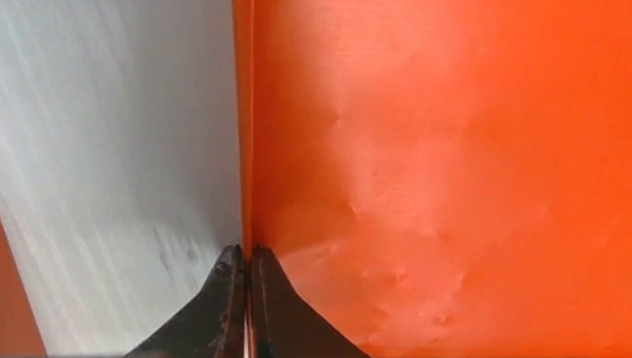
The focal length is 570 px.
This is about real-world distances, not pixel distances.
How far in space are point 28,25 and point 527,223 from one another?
5.13 inches

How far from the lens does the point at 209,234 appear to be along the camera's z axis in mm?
147

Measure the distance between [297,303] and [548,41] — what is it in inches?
3.24

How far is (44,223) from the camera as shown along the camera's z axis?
0.455 feet

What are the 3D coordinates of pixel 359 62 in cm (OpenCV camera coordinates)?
(0.9, -2.6, 12.8)

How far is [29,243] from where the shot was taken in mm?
141

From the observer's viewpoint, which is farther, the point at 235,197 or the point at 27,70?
the point at 235,197

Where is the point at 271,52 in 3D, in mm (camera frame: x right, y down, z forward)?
(-10, -27, 124)

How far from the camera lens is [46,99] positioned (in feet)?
0.407

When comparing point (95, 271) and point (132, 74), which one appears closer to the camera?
point (132, 74)

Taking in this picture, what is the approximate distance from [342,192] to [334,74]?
30 mm

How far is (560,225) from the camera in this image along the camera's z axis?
0.515 feet

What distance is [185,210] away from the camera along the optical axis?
14.3 cm

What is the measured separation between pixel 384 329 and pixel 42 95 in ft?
0.359

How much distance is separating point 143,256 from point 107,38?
0.192 feet

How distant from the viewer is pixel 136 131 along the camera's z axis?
13.1cm

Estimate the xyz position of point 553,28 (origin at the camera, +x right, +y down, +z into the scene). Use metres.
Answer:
(0.052, -0.033, 0.132)

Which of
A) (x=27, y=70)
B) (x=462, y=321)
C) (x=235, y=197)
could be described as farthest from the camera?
(x=462, y=321)

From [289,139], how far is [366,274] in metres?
0.045

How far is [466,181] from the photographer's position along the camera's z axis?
0.147 meters

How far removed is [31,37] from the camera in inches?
4.61

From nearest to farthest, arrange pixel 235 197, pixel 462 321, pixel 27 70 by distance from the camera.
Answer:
pixel 27 70
pixel 235 197
pixel 462 321

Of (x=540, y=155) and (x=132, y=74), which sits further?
(x=540, y=155)
